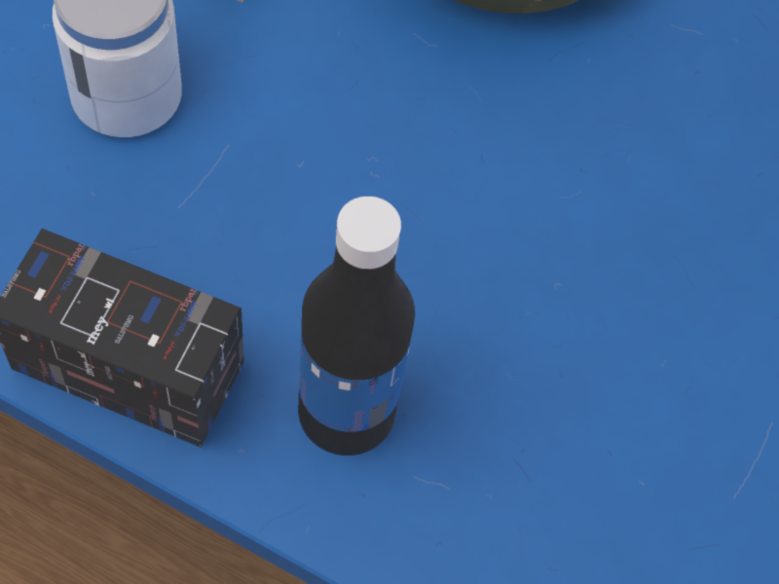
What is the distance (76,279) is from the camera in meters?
0.813

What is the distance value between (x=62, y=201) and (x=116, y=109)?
70mm

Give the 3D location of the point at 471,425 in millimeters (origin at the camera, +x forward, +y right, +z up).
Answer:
(874, 51, -82)

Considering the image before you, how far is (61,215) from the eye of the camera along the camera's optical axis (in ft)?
3.016

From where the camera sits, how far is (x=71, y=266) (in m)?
0.817

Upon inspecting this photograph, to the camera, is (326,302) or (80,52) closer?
(326,302)

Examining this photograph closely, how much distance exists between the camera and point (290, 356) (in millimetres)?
886

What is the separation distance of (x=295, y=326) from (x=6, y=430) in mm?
889

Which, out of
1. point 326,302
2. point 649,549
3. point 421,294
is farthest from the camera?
point 421,294

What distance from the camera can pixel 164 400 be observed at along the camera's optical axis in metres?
0.808

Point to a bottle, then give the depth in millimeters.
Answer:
[355,334], 722 millimeters

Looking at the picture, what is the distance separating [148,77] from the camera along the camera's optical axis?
2.935ft

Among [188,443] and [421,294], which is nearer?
[188,443]

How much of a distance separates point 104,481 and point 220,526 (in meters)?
0.853

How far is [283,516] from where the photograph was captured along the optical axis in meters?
0.839

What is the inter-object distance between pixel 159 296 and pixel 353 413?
0.428 ft

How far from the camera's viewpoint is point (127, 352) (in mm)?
795

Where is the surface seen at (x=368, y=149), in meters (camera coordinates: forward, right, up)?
(0.959, -0.014, 0.096)
